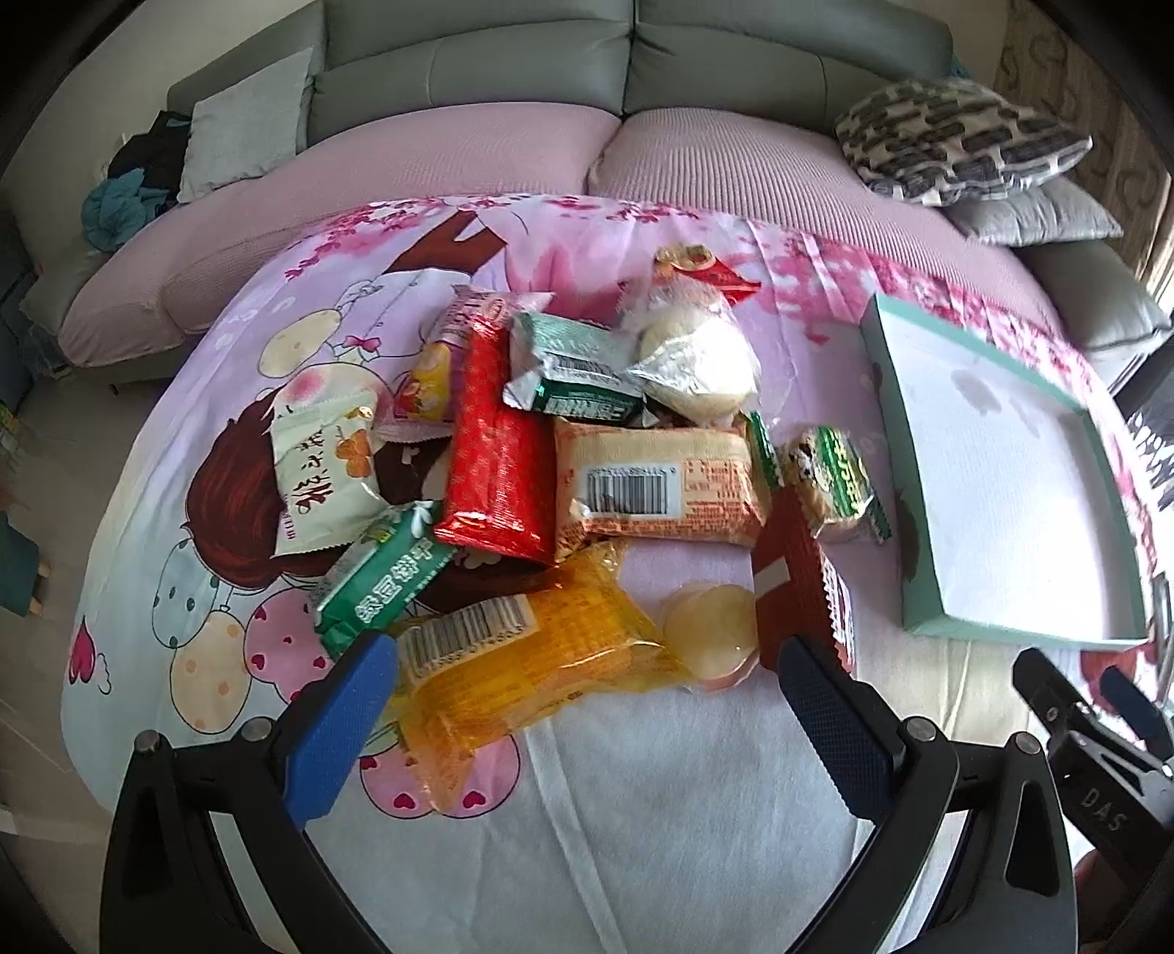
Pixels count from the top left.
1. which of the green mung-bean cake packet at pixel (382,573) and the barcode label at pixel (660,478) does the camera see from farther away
the barcode label
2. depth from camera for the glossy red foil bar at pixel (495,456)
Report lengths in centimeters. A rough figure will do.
18cm
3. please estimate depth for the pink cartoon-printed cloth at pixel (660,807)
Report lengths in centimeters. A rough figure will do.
14cm
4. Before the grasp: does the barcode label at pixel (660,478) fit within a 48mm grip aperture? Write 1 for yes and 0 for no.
1
